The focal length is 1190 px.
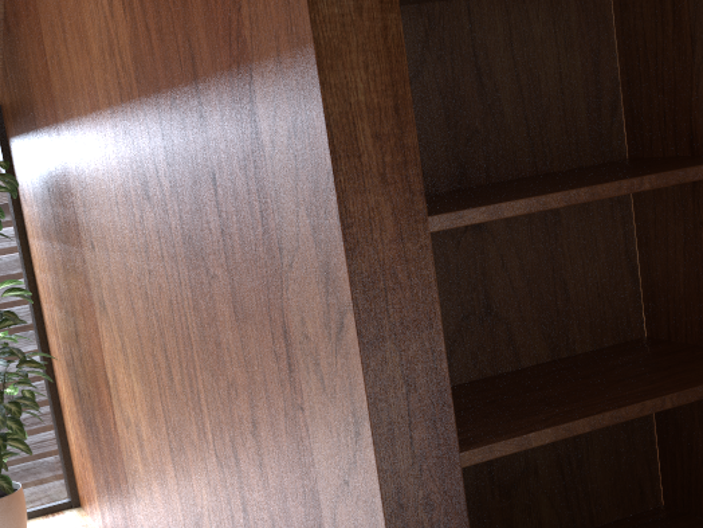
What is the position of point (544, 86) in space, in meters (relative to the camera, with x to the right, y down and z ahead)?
(0.38, -0.35, 2.39)

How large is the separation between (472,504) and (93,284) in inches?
62.9

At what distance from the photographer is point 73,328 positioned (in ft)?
13.1

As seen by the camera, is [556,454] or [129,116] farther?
[129,116]

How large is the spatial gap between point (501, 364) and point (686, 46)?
0.70m

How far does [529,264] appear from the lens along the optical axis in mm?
2399

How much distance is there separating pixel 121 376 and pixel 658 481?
1.60 m

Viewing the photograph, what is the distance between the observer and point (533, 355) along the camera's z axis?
2.42 meters

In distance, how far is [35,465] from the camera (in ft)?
15.0

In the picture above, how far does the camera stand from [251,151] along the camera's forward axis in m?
2.06

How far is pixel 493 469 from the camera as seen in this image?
7.84 ft

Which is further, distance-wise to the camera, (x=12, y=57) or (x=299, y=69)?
(x=12, y=57)

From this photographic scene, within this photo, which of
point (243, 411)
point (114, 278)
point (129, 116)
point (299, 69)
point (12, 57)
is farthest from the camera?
point (12, 57)

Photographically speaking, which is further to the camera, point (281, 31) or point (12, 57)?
point (12, 57)

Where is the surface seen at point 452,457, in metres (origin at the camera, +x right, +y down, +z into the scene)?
(0.16, 0.31, 1.87)

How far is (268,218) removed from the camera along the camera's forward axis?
2.05 m

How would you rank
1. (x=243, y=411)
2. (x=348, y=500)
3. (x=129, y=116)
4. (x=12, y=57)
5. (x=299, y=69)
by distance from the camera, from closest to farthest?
(x=299, y=69) < (x=348, y=500) < (x=243, y=411) < (x=129, y=116) < (x=12, y=57)

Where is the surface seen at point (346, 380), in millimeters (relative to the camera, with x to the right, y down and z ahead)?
(-7, 184, 1861)

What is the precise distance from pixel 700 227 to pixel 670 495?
0.62 meters

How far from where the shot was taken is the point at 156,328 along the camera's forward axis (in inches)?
115

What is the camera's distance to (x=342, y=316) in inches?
72.0

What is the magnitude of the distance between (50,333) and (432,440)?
289 centimetres

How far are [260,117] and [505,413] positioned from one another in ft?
2.16
